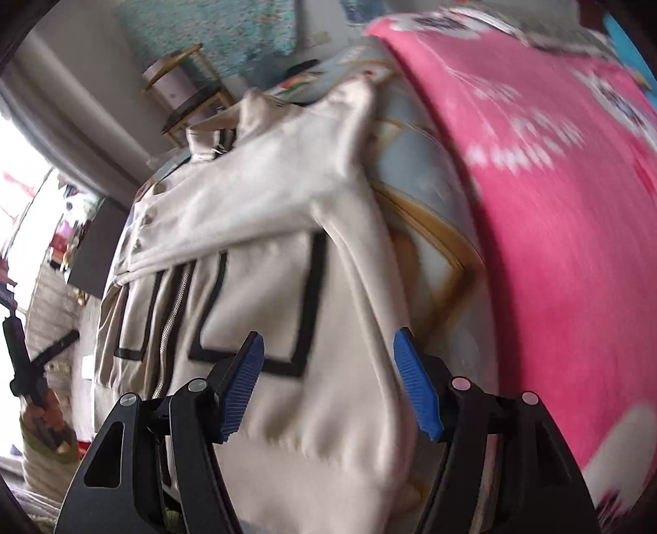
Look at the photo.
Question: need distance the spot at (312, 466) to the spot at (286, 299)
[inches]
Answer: approx. 5.0 inches

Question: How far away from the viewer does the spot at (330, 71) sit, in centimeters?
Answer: approx. 38.9 centimeters

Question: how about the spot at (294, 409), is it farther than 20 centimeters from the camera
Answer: no

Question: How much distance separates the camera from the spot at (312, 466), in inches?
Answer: approx. 5.1 inches

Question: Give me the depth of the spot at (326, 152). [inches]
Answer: approx. 9.4 inches

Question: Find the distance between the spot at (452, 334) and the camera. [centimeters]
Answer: approx. 13.8 centimeters

